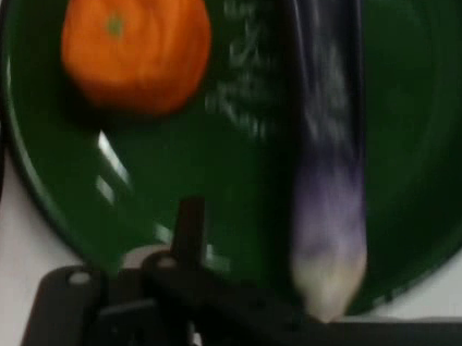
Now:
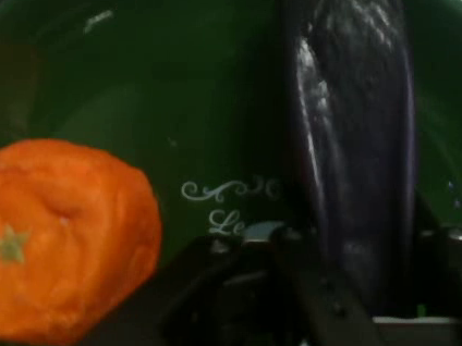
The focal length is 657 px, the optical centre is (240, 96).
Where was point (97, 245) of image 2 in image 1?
[172, 23]
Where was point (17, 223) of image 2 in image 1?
[118, 10]
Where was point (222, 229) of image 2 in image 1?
[256, 35]
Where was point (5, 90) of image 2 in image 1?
out of view
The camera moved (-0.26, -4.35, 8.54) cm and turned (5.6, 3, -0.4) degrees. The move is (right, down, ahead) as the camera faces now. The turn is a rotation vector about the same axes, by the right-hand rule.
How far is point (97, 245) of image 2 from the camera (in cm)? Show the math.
Same point in image 1: (172, 23)
Lens distortion: small
Without the rotation = (172, 23) rotated by (-5.6, -3, 0.4) degrees = (138, 87)
Shift in y = 87 - 245 = -158 px
Pixels from centre = 87 - 96 = -9 px
Depth = (focal length * move down - pixels from centre * move ahead) / shift = (657 * (-4.35) - (-9) * 8.54) / (-158) = (-2857.95 - (-76.86)) / (-158) = -2781.09 / (-158) = 17.6 cm
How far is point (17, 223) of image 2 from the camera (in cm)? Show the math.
Same point in image 1: (118, 10)
Lens distortion: small
Without the rotation = (118, 10) rotated by (-5.6, -3, 0.4) degrees = (84, 73)
Shift in y = 73 - 223 = -150 px
Pixels from centre = 73 - 96 = -23 px
Depth = (focal length * move down - pixels from centre * move ahead) / shift = (657 * (-4.35) - (-23) * 8.54) / (-150) = (-2857.95 - (-196.42)) / (-150) = -2661.53 / (-150) = 17.7 cm
